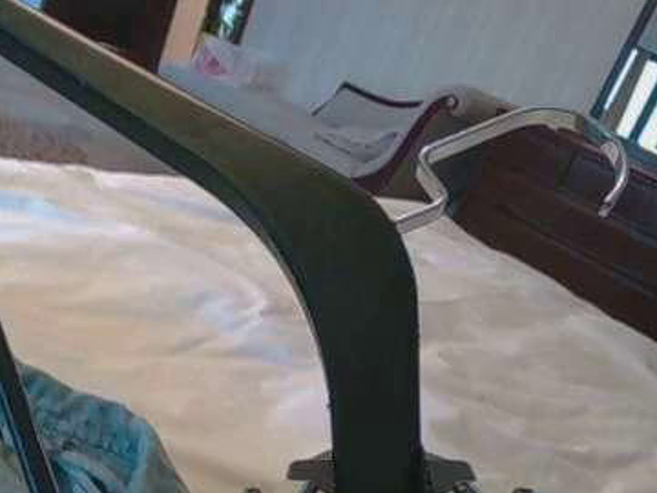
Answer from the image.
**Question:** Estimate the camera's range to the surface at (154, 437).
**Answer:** 17.8 in

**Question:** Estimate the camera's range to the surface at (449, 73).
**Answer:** 152.1 in

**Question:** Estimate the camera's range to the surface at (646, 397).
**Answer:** 43.7 in

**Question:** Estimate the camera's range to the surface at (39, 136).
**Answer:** 128.8 in

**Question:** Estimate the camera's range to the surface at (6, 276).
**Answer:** 27.5 in

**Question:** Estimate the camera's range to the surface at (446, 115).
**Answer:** 122.1 in

